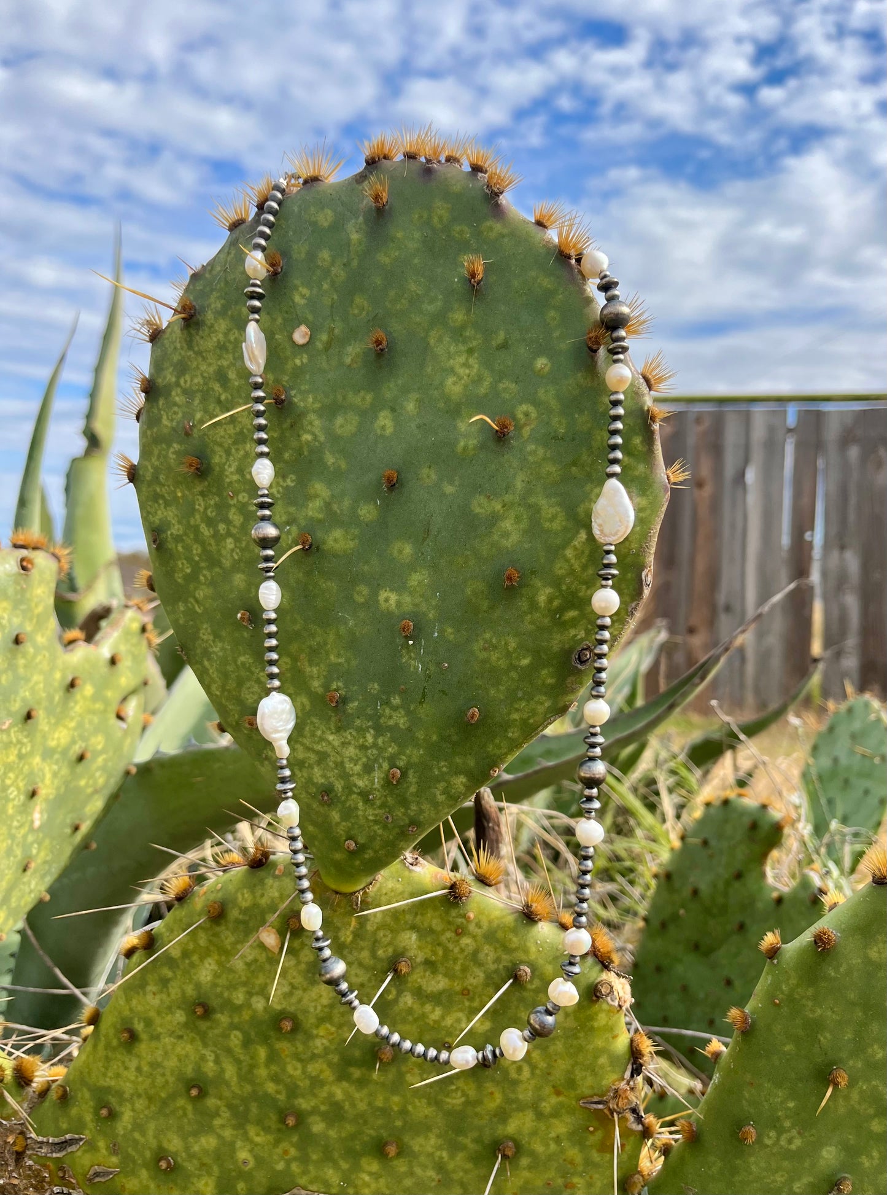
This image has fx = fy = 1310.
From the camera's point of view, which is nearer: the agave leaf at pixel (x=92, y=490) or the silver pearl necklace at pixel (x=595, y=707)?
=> the silver pearl necklace
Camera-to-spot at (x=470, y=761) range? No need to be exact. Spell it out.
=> thirty-eight centimetres
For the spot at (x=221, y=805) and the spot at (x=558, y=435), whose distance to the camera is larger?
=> the spot at (x=221, y=805)
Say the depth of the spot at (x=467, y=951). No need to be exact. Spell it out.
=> thirty-eight centimetres
